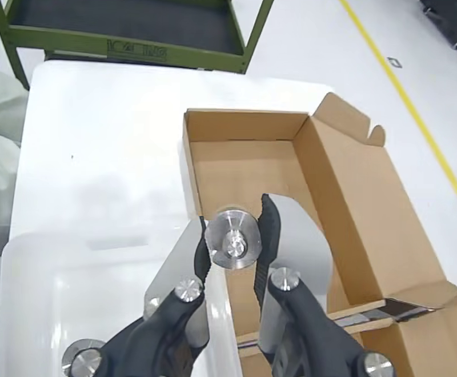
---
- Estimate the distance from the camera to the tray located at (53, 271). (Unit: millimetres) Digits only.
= 329
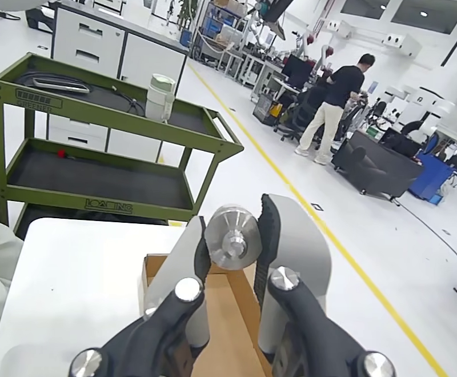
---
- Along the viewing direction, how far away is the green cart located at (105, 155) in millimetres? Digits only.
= 1265
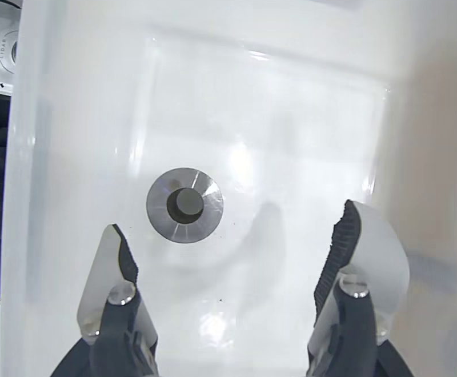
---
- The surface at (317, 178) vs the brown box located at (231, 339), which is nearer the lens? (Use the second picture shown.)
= brown box located at (231, 339)
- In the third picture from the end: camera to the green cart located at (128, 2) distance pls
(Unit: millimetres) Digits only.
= 950
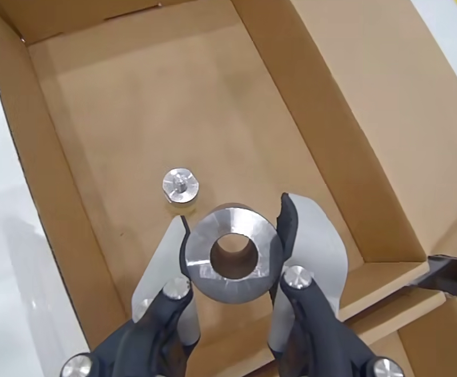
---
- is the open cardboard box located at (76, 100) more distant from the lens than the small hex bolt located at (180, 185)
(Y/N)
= Y
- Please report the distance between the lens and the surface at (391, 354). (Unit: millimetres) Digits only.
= 213
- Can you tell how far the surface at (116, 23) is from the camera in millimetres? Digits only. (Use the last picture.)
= 282
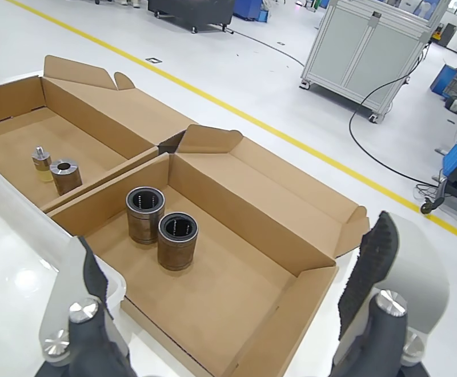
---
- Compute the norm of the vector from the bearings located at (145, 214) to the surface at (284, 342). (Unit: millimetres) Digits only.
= 236
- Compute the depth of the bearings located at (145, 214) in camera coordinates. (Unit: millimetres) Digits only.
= 371
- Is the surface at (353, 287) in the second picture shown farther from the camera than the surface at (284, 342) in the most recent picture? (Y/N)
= Y
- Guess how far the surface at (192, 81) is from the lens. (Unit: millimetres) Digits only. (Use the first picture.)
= 553
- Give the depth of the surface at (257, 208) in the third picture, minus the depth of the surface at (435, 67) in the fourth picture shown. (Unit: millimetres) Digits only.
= -133
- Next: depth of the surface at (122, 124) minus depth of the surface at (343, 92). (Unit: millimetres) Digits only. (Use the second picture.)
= -3130
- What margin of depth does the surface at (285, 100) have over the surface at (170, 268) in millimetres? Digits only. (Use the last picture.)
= 2356
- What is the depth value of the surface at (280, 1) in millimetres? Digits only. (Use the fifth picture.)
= 7715
